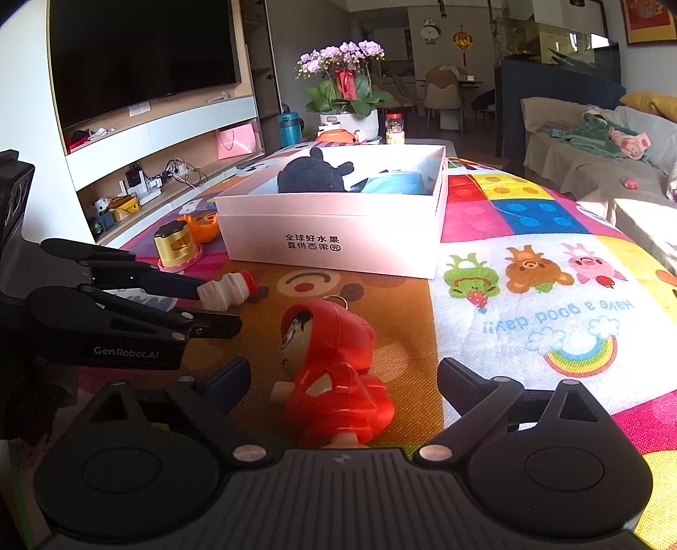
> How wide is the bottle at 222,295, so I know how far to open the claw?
approx. 2.4 centimetres
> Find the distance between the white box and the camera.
approx. 23.8 centimetres
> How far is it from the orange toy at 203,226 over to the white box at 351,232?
approx. 19.7 centimetres
